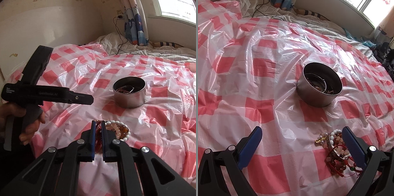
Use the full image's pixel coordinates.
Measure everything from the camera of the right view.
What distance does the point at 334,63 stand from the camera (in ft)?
1.101

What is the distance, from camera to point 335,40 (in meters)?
0.568

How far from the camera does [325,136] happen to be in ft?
0.548

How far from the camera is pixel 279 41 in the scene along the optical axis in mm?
293

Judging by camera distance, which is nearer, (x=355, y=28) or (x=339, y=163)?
(x=339, y=163)

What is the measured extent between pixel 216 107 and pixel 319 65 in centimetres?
24.0

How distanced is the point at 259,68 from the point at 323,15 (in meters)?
1.080

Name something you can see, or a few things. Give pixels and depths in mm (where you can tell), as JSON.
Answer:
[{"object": "metal tin", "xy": [319, 89]}, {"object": "red-checked plastic sheet", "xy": [221, 75], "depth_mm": 162}]

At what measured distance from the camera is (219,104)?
0.135 metres

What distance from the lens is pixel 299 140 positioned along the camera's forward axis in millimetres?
143

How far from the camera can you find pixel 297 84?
22.0 centimetres

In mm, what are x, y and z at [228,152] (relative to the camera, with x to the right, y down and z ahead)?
(-56, 44, 59)

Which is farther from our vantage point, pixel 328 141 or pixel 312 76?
pixel 312 76

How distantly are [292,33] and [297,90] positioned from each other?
1.137 feet

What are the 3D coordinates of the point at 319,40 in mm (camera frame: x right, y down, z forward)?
(122, -312, 464)

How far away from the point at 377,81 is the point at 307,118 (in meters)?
0.599

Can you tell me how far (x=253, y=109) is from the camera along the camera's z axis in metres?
0.161

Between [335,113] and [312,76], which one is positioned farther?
[312,76]
